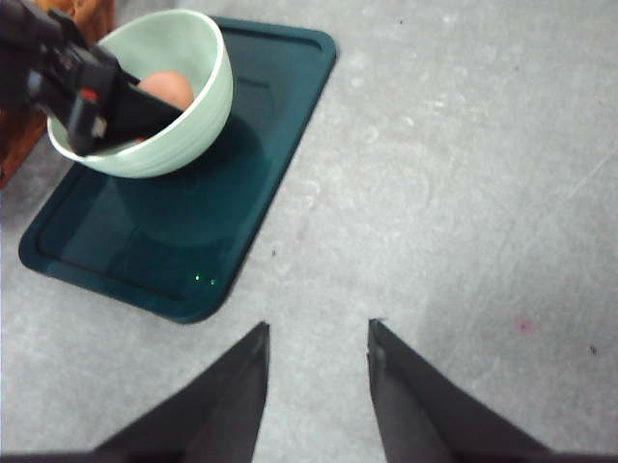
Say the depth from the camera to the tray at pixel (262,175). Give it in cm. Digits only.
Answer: 31.8
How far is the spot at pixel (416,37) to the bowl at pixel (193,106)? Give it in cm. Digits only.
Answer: 21.3
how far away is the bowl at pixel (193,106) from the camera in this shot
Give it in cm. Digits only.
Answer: 25.6
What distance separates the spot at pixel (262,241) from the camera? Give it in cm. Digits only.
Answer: 29.8
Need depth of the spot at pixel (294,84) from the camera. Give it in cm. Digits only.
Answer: 35.6
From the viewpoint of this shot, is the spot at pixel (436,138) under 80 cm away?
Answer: Yep.
